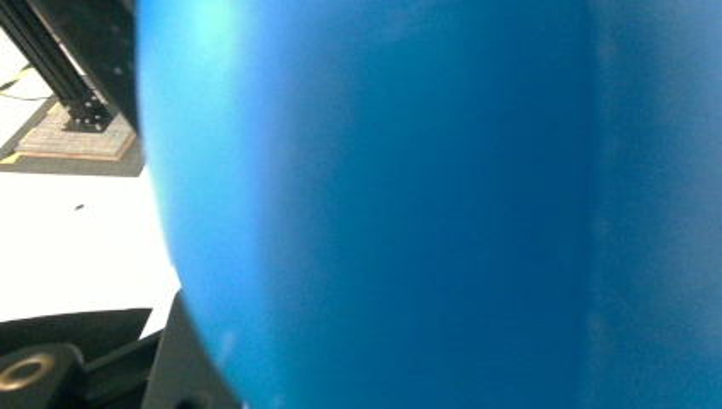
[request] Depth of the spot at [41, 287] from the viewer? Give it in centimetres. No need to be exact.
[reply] 107 centimetres.
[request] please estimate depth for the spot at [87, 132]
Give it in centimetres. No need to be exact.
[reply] 145 centimetres.
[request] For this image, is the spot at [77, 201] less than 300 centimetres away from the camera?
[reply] Yep.
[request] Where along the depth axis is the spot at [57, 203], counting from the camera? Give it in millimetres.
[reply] 1259 millimetres.
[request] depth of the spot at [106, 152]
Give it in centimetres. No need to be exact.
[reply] 138 centimetres.
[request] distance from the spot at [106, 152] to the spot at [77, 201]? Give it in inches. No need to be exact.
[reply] 9 inches.
